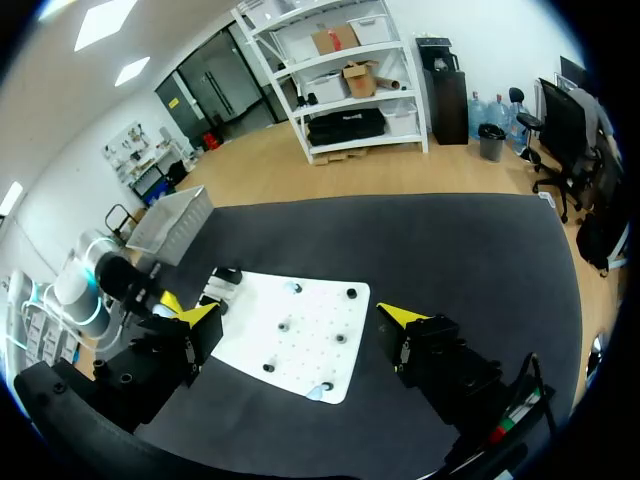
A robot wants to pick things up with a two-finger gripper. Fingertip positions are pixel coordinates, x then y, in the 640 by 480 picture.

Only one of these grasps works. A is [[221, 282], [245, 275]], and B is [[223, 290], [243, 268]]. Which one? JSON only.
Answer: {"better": "B", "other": "finger_hits_object"}

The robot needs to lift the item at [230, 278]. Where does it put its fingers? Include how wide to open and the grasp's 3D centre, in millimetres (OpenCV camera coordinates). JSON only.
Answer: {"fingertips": [[226, 290], [238, 265]], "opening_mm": 52, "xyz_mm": [-131, 79, 357]}

